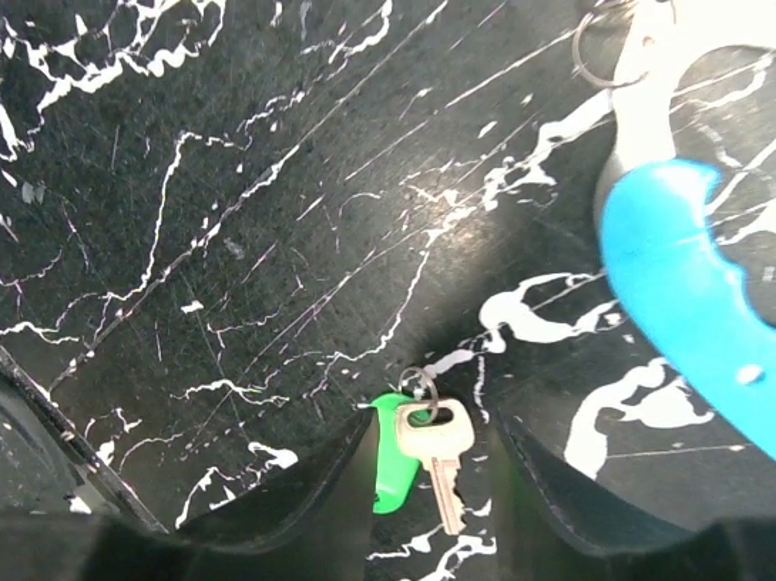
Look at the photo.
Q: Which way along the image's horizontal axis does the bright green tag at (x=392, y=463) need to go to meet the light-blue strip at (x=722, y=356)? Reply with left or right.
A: Right
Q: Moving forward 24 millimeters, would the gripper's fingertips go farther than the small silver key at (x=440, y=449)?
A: Yep
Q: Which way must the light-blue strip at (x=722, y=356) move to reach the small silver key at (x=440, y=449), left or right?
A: Left
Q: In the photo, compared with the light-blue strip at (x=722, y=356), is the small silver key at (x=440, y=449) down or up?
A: Down
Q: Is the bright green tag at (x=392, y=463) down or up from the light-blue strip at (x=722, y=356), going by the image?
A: Down
